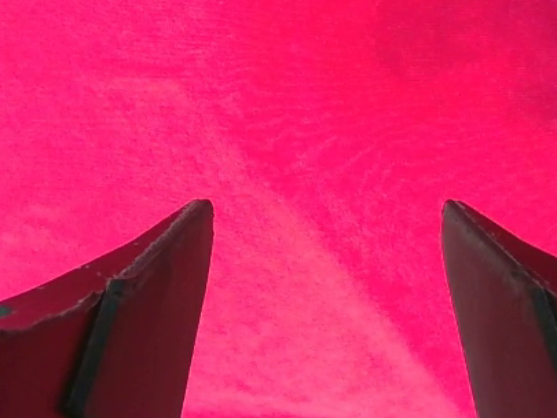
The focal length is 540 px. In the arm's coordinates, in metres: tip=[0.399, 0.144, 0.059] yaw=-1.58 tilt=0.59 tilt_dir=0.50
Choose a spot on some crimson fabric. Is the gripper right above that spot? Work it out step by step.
Crimson fabric: at (336, 21)
Where the gripper would land: (366, 153)
Gap right in the picture ≈ -0.010 m
Gap up in the picture ≈ 0.046 m
Picture right, in the arm's axes = (cos(yaw), sin(yaw)) = (cos(-1.58), sin(-1.58)) = (-0.009, -1.000)
Picture up, in the arm's axes = (-sin(yaw), cos(yaw)) = (1.000, -0.009)
Move = gap right × picture right + gap up × picture up = -0.010 × (-0.009, -1.000) + 0.046 × (1.000, -0.009) = (0.046, 0.010) m
Goal = tip + move = (0.399, 0.144) + (0.046, 0.010) = (0.445, 0.154) m
Length of the move = √(0.046² + 0.010²) = 0.047 m
Lined up (within 0.02 m)? 0.047 ≥ 0.02, so no
